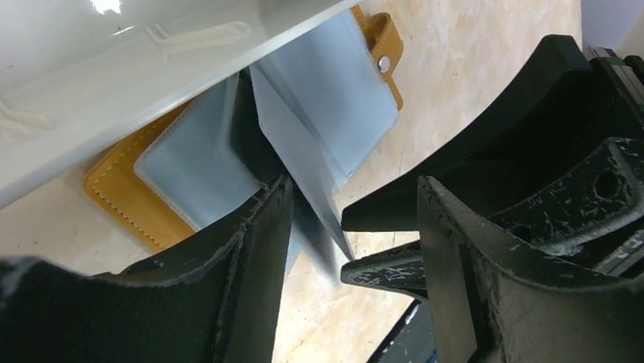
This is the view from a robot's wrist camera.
The white tray at <71, 63> sideways from the fingers: how far, in inches? Left by 3.7 inches.
how far do I still have to push forward to be even with the white tray at <71, 63>
I need it in inches. About 1.0 inches.
